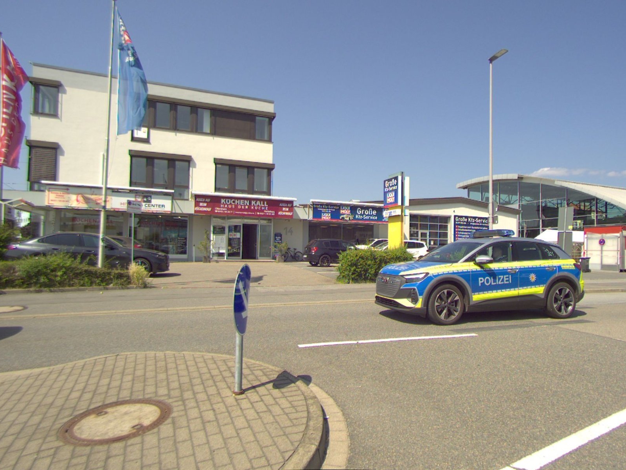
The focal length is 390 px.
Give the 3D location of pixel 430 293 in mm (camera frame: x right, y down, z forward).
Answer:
(2131, 1019, 6862)

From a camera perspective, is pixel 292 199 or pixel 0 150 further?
pixel 292 199

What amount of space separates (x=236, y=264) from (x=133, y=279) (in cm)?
1050

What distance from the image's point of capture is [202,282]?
520 inches

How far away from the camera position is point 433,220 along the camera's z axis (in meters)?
34.9

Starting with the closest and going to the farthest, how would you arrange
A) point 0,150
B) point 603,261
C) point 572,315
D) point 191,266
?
point 572,315
point 0,150
point 191,266
point 603,261

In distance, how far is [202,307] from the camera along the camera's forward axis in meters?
8.90

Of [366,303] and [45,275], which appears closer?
[366,303]

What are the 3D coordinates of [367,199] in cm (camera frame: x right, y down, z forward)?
(414, -256, 2904)

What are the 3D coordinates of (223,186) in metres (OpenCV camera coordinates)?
(-6.64, -3.43, 29.00)

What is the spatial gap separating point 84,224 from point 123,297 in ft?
52.8

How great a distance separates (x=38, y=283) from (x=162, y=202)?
12.4 m

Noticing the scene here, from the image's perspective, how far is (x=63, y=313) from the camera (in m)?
8.09

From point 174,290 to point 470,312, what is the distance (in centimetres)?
798

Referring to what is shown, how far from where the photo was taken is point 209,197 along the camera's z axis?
23.2 m

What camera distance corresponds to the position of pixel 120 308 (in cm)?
865

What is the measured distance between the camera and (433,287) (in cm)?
686

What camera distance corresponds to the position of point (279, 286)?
12.6 metres

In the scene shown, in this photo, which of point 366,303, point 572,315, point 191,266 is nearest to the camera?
point 572,315

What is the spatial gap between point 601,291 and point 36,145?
28.2 metres

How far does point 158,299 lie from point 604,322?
972cm

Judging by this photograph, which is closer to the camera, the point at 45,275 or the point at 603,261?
the point at 45,275

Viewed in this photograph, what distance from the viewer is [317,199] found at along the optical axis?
25136 millimetres
